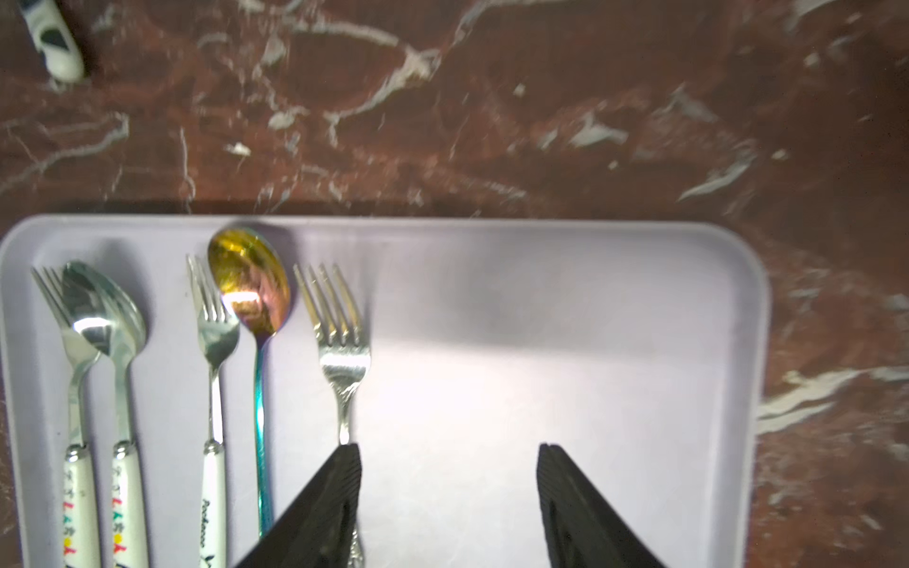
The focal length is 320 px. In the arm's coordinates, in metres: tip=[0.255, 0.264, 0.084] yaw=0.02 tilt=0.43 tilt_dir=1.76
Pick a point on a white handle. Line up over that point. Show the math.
White handle: at (80, 505)
Where the gripper would land: (459, 378)
Error right in the image ≈ -0.210 m
Error up in the image ≈ -0.073 m
Image right, in the arm's axes = (cos(yaw), sin(yaw)) = (cos(0.02), sin(0.02)) = (1.000, 0.020)
Image up, in the arm's axes = (-sin(yaw), cos(yaw)) = (-0.020, 1.000)
Move = error right × image right + error up × image up = -0.210 × (1.000, 0.020) + (-0.073) × (-0.020, 1.000) = (-0.209, -0.077) m
Target = tip + move = (0.255, 0.264) + (-0.209, -0.077) = (0.046, 0.187) m
Distance to move = √((-0.209)² + (-0.077)²) = 0.223 m
Lined up before moving (within 0.02 m)? 0.223 ≥ 0.02, so no
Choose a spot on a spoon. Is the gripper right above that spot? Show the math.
Spoon: at (109, 324)
Where the gripper would land: (459, 378)
Error right in the image ≈ -0.181 m
Error up in the image ≈ 0.025 m
Image right, in the arm's axes = (cos(yaw), sin(yaw)) = (cos(0.02), sin(0.02)) = (1.000, 0.020)
Image up, in the arm's axes = (-sin(yaw), cos(yaw)) = (-0.020, 1.000)
Move = error right × image right + error up × image up = -0.181 × (1.000, 0.020) + 0.025 × (-0.020, 1.000) = (-0.181, 0.021) m
Target = tip + move = (0.255, 0.264) + (-0.181, 0.021) = (0.074, 0.285) m
Distance to move = √((-0.181)² + 0.021²) = 0.182 m
Lined up (within 0.02 m)? 0.182 ≥ 0.02, so no
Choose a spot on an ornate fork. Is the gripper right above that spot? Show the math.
Ornate fork: at (342, 340)
Where the gripper would land: (459, 378)
Error right in the image ≈ -0.062 m
Error up in the image ≈ 0.017 m
Image right, in the arm's axes = (cos(yaw), sin(yaw)) = (cos(0.02), sin(0.02)) = (1.000, 0.020)
Image up, in the arm's axes = (-sin(yaw), cos(yaw)) = (-0.020, 1.000)
Move = error right × image right + error up × image up = -0.062 × (1.000, 0.020) + 0.017 × (-0.020, 1.000) = (-0.062, 0.016) m
Target = tip + move = (0.255, 0.264) + (-0.062, 0.016) = (0.193, 0.280) m
Distance to move = √((-0.062)² + 0.016²) = 0.064 m
Lined up (within 0.02 m)? 0.064 ≥ 0.02, so no
